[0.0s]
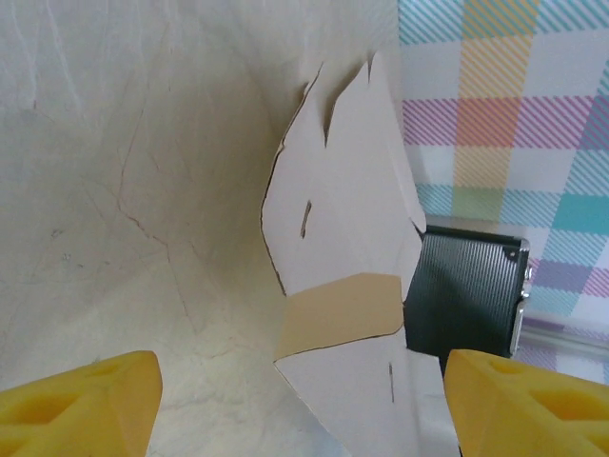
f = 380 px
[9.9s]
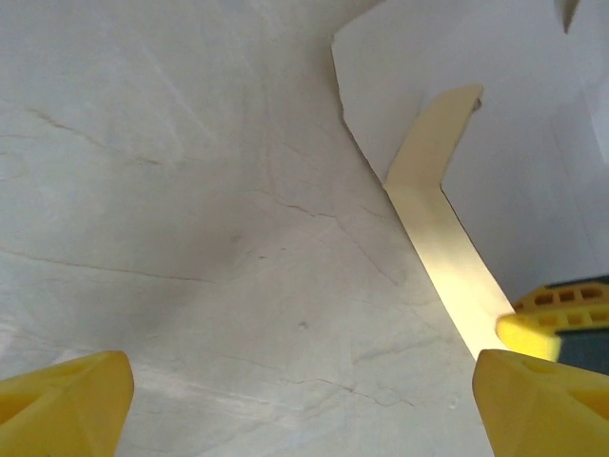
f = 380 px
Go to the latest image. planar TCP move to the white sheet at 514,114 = 143 mm to the right, 33 mm up
